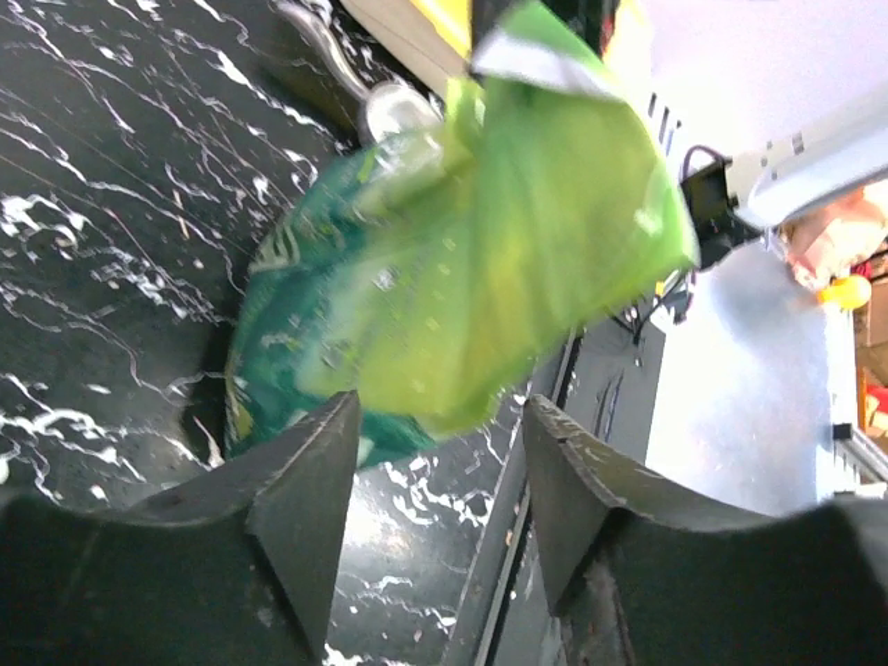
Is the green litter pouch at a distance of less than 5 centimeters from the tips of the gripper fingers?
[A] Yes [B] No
B
